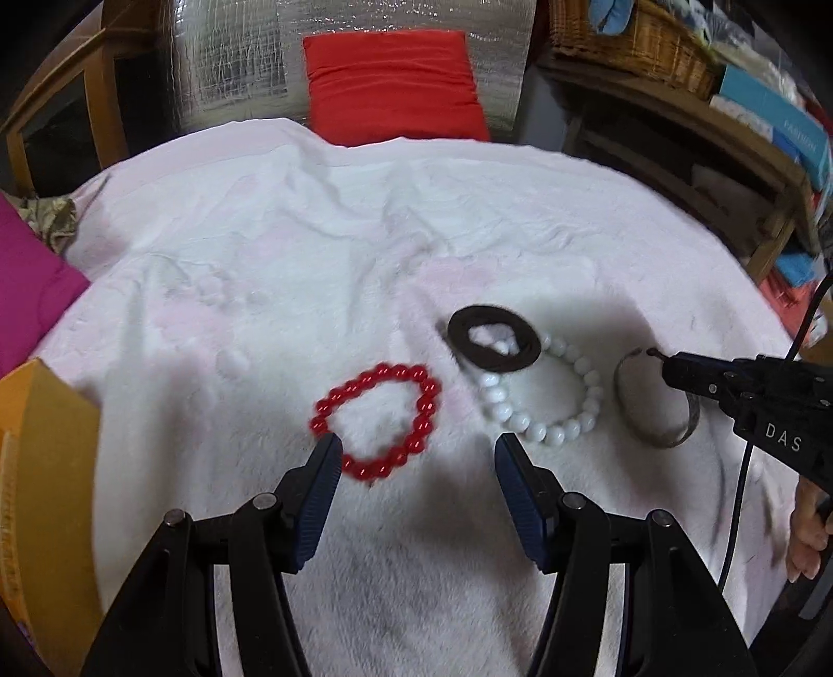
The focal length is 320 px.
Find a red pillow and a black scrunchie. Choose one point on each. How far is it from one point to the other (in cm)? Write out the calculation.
Red pillow: at (397, 83), depth: about 49.9 cm
Black scrunchie: at (475, 316), depth: about 16.6 cm
Difference across the image: about 57.1 cm
Depth difference = 49.9 - 16.6 = 33.3 cm
Total distance = sqrt(difference across the image^2 + depth difference^2) = sqrt(57.1^2 + 33.3^2) = 66.1 cm
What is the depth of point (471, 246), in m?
0.219
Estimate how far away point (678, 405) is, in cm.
14.3
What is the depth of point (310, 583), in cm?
9.5
